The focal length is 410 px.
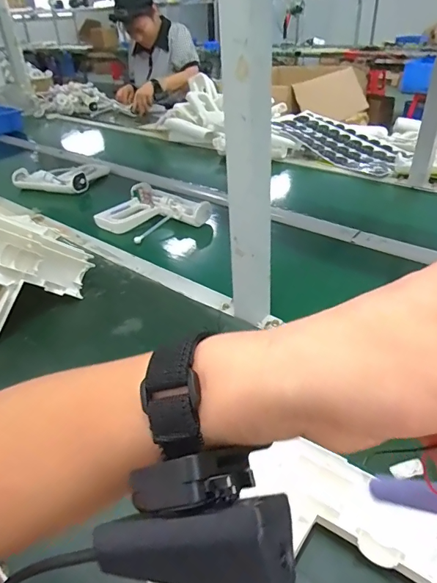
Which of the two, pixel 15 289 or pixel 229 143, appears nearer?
pixel 229 143

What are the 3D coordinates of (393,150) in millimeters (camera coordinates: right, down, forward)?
(534, -429, 1265)

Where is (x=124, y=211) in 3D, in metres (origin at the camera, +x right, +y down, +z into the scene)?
(-0.223, -0.190, 0.980)

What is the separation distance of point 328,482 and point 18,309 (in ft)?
1.663

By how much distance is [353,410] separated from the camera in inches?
5.20

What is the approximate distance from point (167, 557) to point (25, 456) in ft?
0.312

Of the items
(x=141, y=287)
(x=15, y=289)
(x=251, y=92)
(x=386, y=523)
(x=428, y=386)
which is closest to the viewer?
(x=428, y=386)

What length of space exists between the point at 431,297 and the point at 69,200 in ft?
3.839

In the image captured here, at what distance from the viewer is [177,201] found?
98.2cm

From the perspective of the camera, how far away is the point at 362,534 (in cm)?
35.5

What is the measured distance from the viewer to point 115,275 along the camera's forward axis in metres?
0.759

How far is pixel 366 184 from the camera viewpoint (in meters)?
1.202

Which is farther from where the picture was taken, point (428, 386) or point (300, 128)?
point (300, 128)

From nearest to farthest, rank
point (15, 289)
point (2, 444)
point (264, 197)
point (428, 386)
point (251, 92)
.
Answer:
point (428, 386)
point (2, 444)
point (251, 92)
point (264, 197)
point (15, 289)

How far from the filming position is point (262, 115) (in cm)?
46.4

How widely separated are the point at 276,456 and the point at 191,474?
29.4 cm

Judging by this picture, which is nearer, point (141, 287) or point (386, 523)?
point (386, 523)

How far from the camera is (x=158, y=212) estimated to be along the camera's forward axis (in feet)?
3.187

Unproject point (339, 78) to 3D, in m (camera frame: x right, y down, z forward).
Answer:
(0.620, -1.095, 2.129)

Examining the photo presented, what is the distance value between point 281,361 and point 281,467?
11.81 inches

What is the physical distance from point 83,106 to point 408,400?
8.355 feet

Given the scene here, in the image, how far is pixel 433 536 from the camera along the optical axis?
0.357 m

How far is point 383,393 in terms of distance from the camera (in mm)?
128
